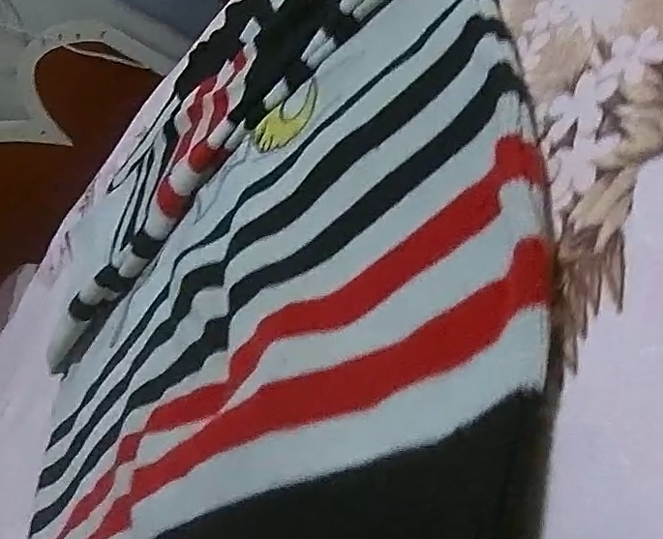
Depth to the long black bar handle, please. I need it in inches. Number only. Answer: Long black bar handle not visible.
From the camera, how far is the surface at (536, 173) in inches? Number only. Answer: 7.4
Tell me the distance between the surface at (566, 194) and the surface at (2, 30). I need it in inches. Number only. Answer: 80.4
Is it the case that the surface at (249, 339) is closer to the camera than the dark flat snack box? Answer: Dark flat snack box not visible.
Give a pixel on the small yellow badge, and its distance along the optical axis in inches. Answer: (286, 123), 14.3 inches
